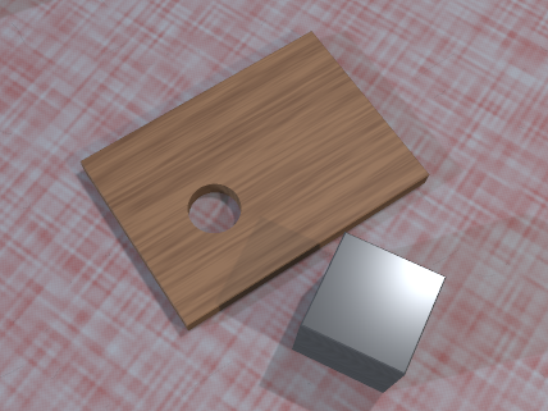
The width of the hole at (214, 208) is 2.4 cm.
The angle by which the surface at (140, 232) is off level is 0°.
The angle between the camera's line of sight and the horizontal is 66°.
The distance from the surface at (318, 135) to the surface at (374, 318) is 10.1 cm.
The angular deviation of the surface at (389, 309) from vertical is 90°.
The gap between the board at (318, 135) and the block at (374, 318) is 1.0 cm.
